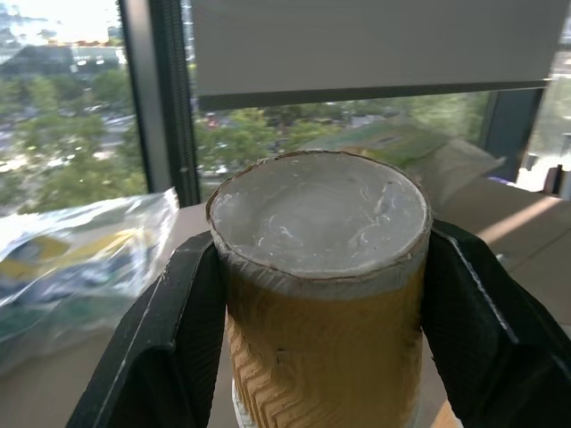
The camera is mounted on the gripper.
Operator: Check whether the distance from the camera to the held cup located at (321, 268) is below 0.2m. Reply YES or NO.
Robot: YES
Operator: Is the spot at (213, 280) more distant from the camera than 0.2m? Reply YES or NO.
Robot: NO
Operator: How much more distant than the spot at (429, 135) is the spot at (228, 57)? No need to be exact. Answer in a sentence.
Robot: My estimate is 0.12m.
